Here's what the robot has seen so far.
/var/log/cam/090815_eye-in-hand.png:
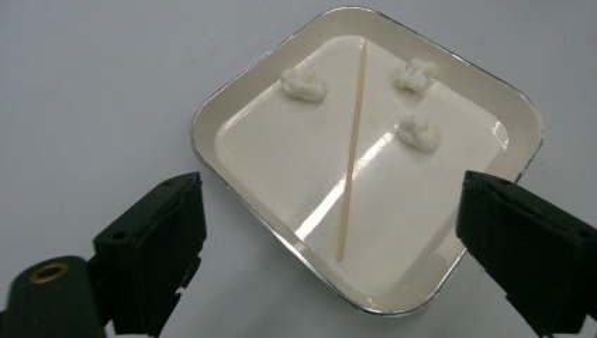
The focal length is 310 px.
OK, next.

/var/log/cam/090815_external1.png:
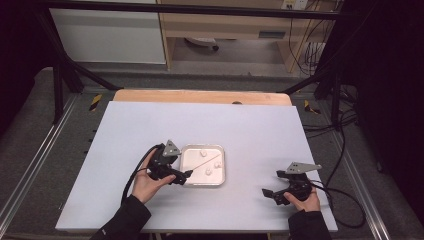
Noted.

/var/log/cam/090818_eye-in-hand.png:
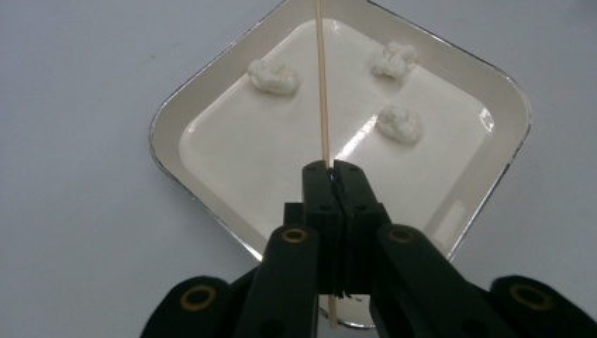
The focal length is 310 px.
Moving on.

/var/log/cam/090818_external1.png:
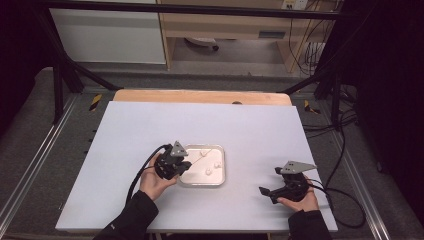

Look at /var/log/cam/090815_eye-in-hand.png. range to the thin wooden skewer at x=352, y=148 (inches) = 6.9
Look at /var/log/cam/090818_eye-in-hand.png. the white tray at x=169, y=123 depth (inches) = 6.2
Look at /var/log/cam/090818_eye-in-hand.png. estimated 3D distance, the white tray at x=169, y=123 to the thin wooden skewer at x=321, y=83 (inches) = 3.4
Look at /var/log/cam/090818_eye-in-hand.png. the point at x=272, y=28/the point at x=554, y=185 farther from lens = point at x=272, y=28
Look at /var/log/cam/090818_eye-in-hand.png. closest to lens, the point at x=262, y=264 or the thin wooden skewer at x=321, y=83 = point at x=262, y=264
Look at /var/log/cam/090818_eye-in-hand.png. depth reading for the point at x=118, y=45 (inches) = 7.8
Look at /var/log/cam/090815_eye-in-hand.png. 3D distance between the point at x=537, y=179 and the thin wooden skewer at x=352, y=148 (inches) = 4.0
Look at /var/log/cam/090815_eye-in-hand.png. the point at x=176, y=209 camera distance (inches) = 3.0
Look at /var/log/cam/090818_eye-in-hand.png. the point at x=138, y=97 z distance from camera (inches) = 7.1
